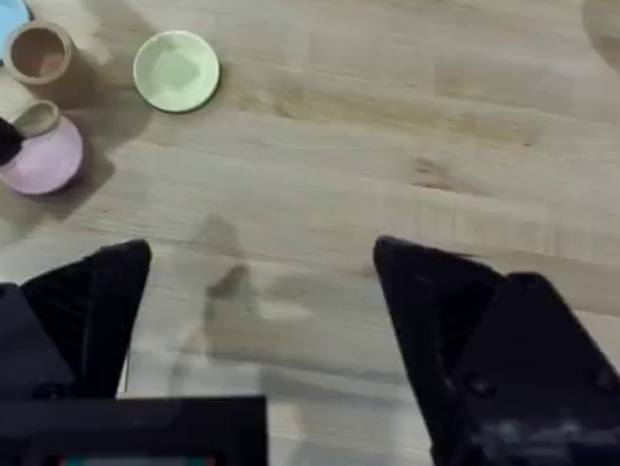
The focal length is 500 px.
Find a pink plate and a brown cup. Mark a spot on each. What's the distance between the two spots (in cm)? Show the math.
Pink plate: at (40, 171), depth: about 44.7 cm
Brown cup: at (45, 63), depth: about 45.0 cm
Difference in the image plane: about 9.9 cm
Depth difference = 45.0 - 44.7 = 0.3 cm
Straight-line distance = sqrt(difference in the image plane^2 + depth difference^2) = sqrt(9.9^2 + 0.3^2) = 9.9 cm
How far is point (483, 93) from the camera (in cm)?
47.7
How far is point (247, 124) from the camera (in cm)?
46.6
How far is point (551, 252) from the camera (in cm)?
45.5
